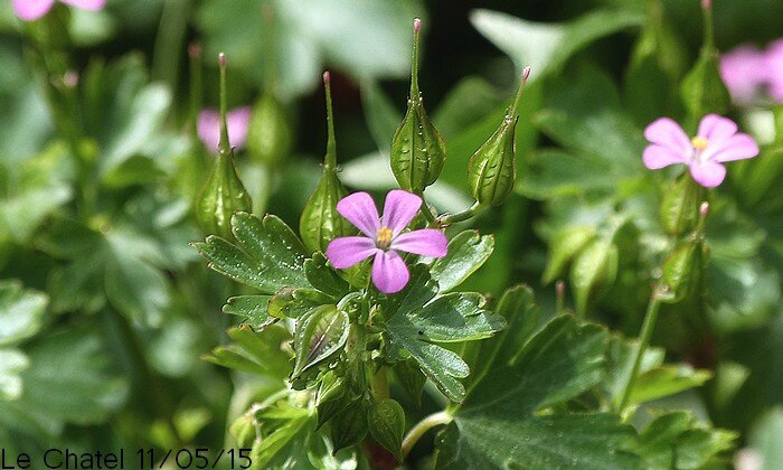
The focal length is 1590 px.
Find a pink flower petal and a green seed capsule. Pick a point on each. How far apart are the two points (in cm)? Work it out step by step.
Pink flower petal: pixel (422, 243), depth ≈ 14.7 cm
Green seed capsule: pixel (223, 179), depth ≈ 16.3 cm
Gap across the image ≈ 2.1 cm
Depth gap = 16.3 - 14.7 = 1.6 cm
Straight-line distance = √(gap across the image² + depth gap²) = √(2.1² + 1.6²) = 2.6 cm
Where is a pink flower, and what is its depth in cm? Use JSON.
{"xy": [384, 237], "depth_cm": 15.0}
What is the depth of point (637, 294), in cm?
19.4
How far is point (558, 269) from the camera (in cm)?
19.4
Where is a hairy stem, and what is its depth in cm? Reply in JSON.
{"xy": [424, 429], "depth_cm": 16.3}
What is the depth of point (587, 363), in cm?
16.4
